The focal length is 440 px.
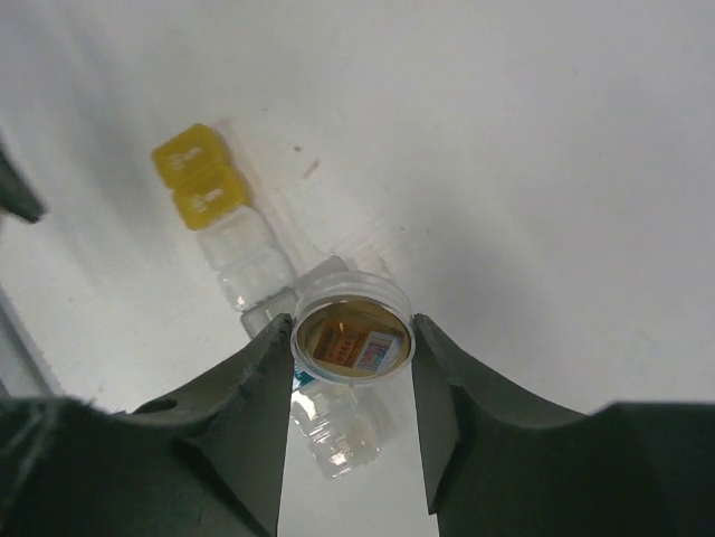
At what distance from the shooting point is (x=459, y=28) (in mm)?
272

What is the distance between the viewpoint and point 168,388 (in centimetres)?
29.5

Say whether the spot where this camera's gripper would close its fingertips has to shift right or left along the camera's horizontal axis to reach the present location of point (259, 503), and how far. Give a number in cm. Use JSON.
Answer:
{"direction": "left", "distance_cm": 2.0}

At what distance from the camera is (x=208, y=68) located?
0.957 feet

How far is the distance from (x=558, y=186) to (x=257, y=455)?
24.4 centimetres

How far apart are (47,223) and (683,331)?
423 mm

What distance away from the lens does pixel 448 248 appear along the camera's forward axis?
273 millimetres

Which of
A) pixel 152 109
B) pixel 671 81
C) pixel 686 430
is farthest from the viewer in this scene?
pixel 152 109

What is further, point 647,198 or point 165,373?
point 165,373

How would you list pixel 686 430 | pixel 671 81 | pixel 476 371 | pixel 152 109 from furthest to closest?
pixel 152 109, pixel 671 81, pixel 476 371, pixel 686 430

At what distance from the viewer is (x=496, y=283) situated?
270 millimetres

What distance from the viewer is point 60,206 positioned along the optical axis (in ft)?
0.997

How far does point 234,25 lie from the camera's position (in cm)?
29.0

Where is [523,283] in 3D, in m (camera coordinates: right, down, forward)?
(0.101, 0.007, 0.268)

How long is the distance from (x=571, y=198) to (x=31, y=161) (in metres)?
0.367

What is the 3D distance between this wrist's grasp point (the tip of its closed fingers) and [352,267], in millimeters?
133

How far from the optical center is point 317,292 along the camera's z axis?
0.136 m

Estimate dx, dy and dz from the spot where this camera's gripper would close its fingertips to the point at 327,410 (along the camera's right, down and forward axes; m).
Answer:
(-0.017, 0.065, 0.111)

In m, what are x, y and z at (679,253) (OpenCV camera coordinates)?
(0.192, -0.011, 0.257)

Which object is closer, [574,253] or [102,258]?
[574,253]

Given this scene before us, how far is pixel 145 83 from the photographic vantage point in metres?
0.297

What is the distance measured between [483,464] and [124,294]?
29.5cm

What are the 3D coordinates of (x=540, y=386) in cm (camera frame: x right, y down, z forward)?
(11.1, 7.1, 26.6)

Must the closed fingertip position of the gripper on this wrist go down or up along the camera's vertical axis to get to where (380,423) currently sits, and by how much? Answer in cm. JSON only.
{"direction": "down", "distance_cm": 8.0}

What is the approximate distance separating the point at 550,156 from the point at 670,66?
3.41 inches

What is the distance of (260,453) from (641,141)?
0.280 m
